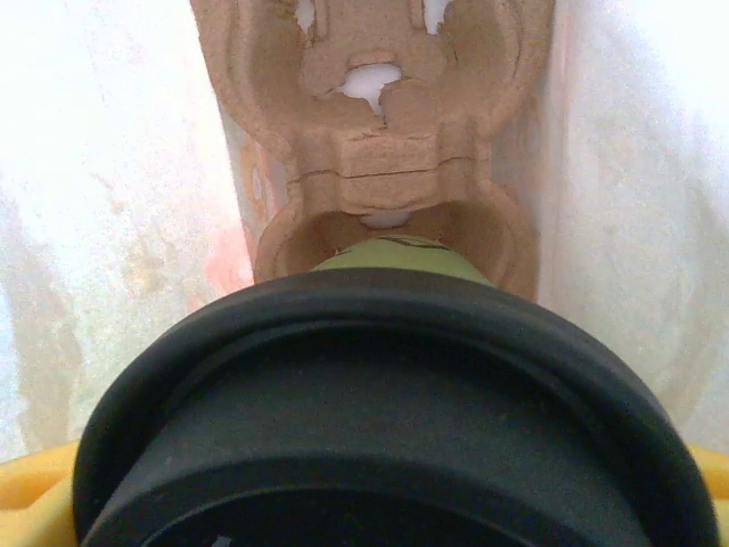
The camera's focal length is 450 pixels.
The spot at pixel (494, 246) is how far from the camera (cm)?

15.8 centimeters.

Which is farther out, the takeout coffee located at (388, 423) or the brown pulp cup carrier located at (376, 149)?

The brown pulp cup carrier.

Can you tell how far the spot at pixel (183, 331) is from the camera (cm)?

6.1 centimeters.

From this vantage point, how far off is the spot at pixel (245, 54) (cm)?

14.1 centimeters.

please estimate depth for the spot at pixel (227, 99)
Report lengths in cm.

14.7 centimeters.

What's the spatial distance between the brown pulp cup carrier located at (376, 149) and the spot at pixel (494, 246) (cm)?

5.4 centimeters.

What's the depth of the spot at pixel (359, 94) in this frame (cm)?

14.8 centimeters.

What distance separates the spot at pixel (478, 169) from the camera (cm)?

14.9 centimeters.

